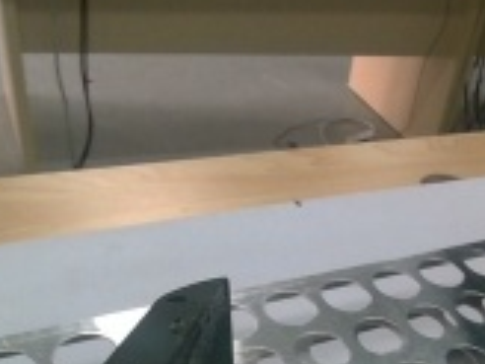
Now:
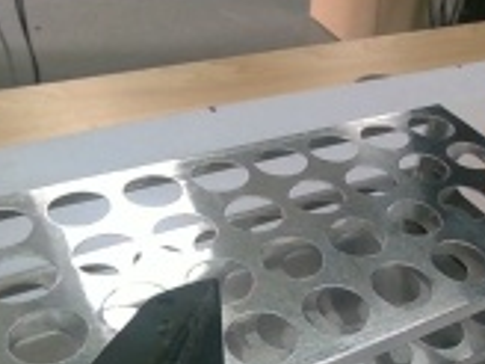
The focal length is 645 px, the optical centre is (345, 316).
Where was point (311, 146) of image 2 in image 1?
[419, 268]
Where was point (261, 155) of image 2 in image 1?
[379, 276]
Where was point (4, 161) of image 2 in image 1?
[113, 243]
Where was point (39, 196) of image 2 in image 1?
hidden
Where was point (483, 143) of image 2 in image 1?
out of view
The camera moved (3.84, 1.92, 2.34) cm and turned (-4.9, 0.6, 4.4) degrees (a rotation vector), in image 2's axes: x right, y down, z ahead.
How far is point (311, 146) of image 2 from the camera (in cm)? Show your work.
In image 1: (419, 268)
Lens distortion: small
Without the rotation = (419, 268) rotated by (4.9, -0.6, -4.4) degrees = (407, 207)
Shift in x = 407 - 311 = 96 px
Pixels from centre = 407 - 345 = 62 px
Depth = (focal length * move right - pixels from centre * move ahead) / shift = (645 * 3.84 - 62 * 2.34) / 96 = (2476.8 - 145.08) / 96 = 2331.72 / 96 = 24.3 cm
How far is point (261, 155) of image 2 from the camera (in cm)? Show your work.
In image 1: (379, 276)
Lens distortion: small
Without the rotation = (379, 276) rotated by (4.9, -0.6, -4.4) degrees = (367, 218)
Shift in x = 367 - 261 = 106 px
Pixels from centre = 367 - 345 = 22 px
Depth = (focal length * move right - pixels from centre * move ahead) / shift = (645 * 3.84 - 22 * 2.34) / 106 = (2476.8 - 51.48) / 106 = 2425.32 / 106 = 22.9 cm
